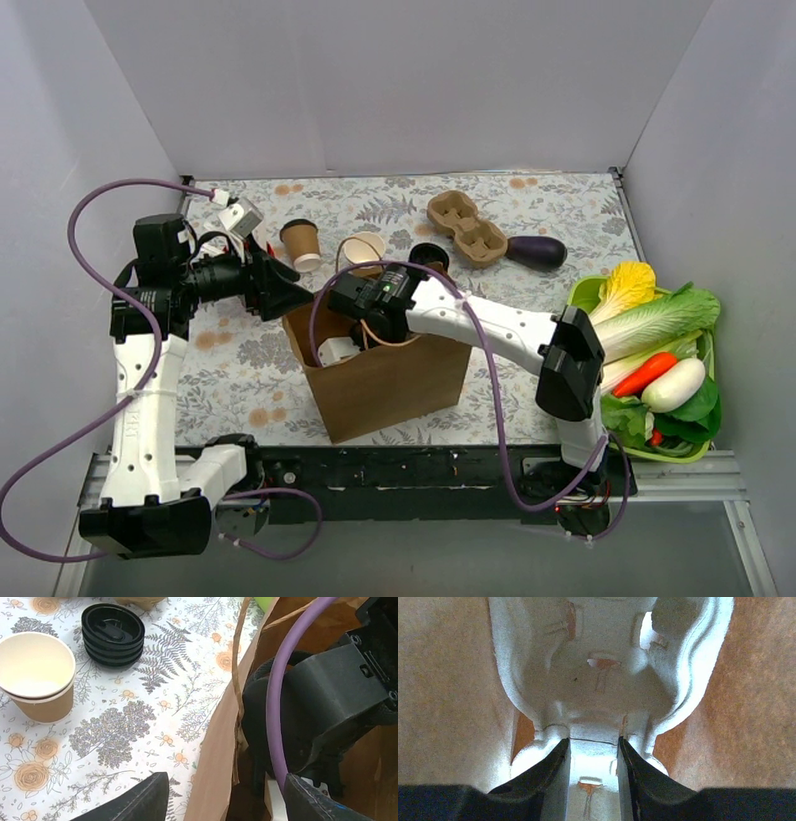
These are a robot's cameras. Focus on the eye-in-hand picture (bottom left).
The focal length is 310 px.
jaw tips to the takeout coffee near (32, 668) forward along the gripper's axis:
21cm
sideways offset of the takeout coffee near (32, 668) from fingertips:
23cm to the left
